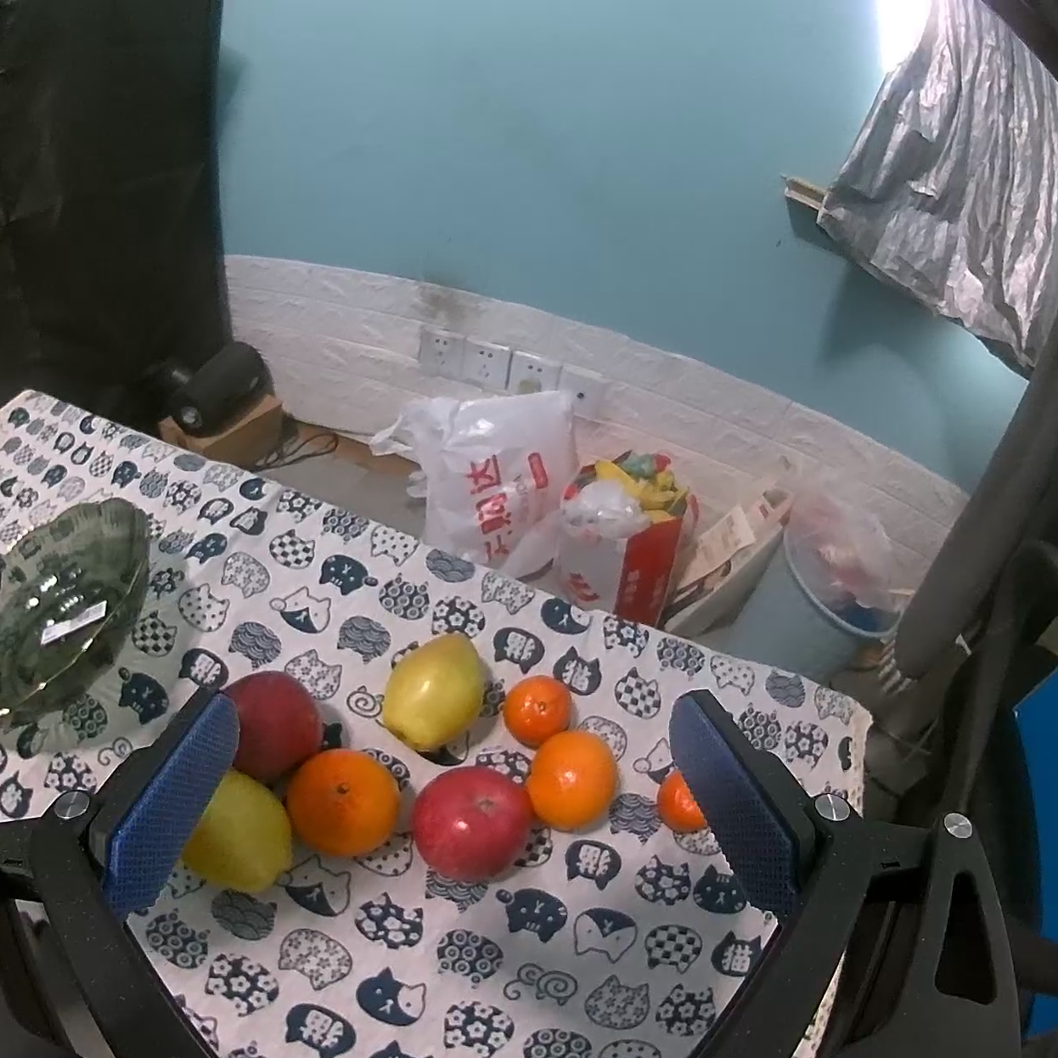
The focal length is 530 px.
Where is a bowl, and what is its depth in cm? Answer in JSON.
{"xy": [64, 607], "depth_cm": 38.2}
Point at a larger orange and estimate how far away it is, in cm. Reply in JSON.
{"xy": [343, 795], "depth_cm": 26.6}
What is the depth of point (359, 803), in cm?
26.6
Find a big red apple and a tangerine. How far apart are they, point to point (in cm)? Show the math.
Big red apple: pixel (470, 818), depth ≈ 26.1 cm
Tangerine: pixel (537, 711), depth ≈ 32.8 cm
Offset across the image ≈ 6.1 cm
Depth offset = 32.8 - 26.1 = 6.7 cm
Distance = √(offset across the image² + depth offset²) = √(6.1² + 6.7²) = 9.1 cm
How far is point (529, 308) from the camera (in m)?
0.770
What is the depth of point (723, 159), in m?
0.481
